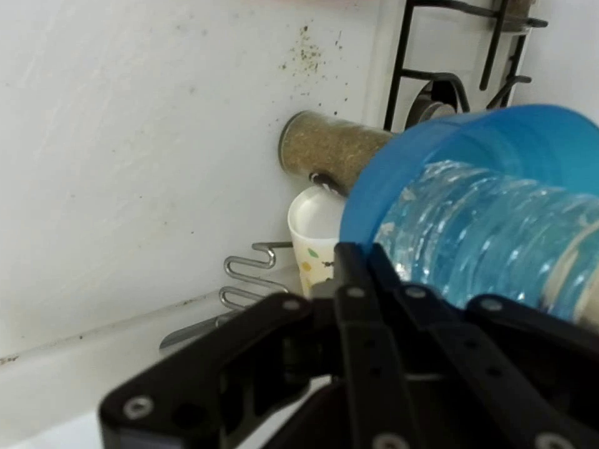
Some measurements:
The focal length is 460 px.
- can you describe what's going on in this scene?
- a black gripper is close to a blue plastic container with a clear ribbed bottle in it, over a white surface. nearby there's a white cup, a jar of something brownish, a bent metal utensil and part of a stove with black grates. some greenish-brown crumbs are scattered on the surface.
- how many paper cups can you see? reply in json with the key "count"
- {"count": 1}
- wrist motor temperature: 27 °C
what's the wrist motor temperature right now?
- the wrist motor is at 27 °C.
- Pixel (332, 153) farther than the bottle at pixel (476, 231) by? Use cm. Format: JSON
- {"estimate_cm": 7.8}
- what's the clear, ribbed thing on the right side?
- it looks like a clear plastic bottle.
